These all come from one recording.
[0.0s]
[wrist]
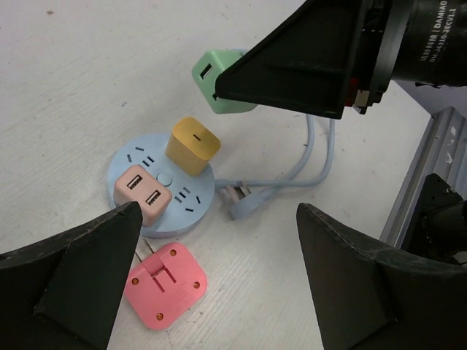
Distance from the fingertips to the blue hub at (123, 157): 0.150 meters.
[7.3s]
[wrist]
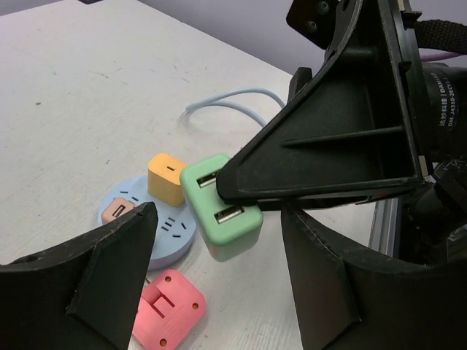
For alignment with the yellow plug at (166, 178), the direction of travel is left.
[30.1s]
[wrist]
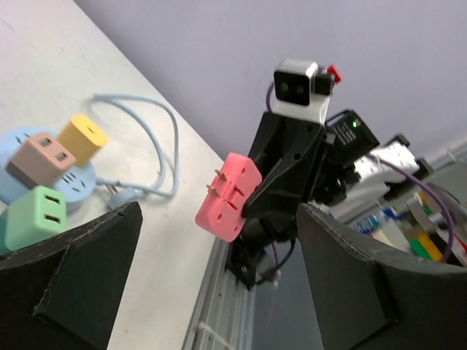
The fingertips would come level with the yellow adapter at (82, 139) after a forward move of 0.145 meters.
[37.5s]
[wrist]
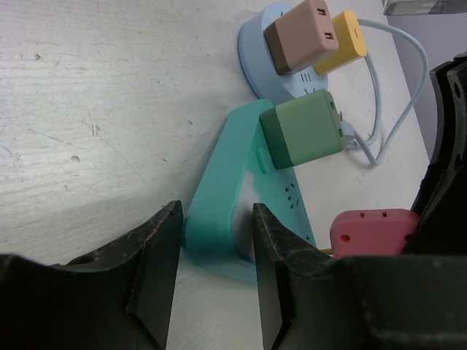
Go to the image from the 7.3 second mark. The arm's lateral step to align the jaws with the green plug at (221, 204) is 0.003 meters to the right.
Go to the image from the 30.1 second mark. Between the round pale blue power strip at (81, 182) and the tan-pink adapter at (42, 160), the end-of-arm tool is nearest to the tan-pink adapter.
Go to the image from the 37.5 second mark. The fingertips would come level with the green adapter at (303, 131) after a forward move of 0.053 meters.
